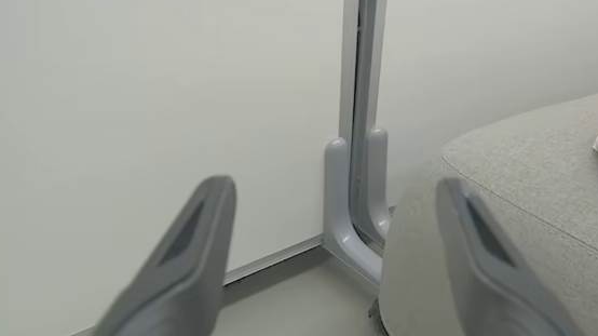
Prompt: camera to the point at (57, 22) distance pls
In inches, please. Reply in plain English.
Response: Along the camera's viewing axis, the point at (57, 22) is 20.9 in out.

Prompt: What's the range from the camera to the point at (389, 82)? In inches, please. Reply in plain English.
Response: The z-distance from the camera to the point at (389, 82) is 31.7 in.

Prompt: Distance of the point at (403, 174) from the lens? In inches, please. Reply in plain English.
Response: Relative to the camera, the point at (403, 174) sits at a depth of 35.8 in.

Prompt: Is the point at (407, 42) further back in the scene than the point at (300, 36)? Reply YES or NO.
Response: YES

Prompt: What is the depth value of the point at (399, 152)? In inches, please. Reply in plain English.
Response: Seen from the camera, the point at (399, 152) lies at a depth of 34.9 in.

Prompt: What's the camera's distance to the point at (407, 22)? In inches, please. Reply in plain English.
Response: The depth at the point at (407, 22) is 30.4 in.

